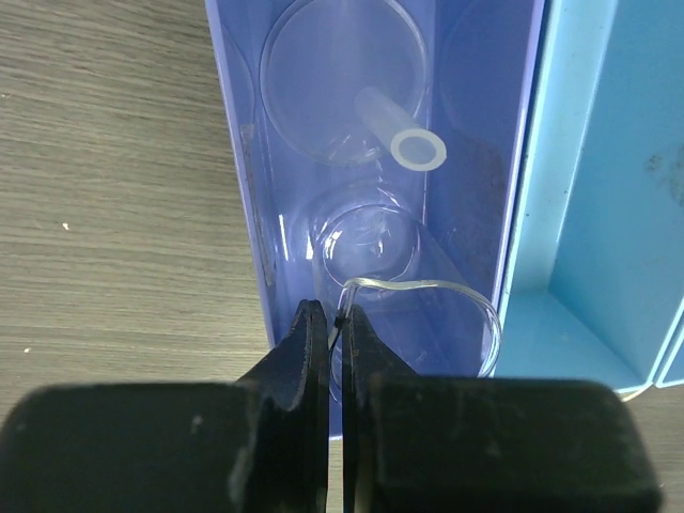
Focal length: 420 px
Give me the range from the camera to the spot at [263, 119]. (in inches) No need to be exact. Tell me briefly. Approximately 6 inches.
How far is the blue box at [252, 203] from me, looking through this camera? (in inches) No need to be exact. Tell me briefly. About 4 inches.
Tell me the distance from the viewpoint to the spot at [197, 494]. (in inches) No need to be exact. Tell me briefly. 1 inch, roughly.
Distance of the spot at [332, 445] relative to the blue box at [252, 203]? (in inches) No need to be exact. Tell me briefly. Somewhere around 8 inches.
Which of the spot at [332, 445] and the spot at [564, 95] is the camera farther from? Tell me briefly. The more distant is the spot at [332, 445].
